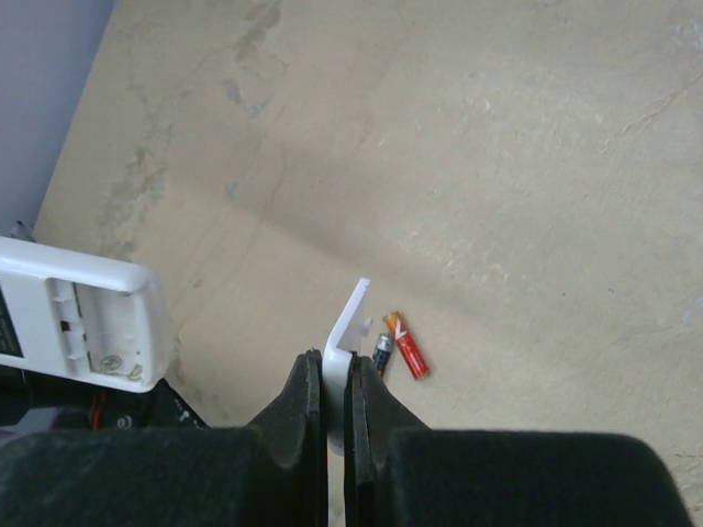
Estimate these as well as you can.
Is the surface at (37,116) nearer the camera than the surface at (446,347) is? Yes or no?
No

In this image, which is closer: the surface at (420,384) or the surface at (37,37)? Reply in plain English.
It looks like the surface at (420,384) is nearer.

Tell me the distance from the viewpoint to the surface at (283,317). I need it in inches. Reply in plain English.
I'd say 14.0 in.

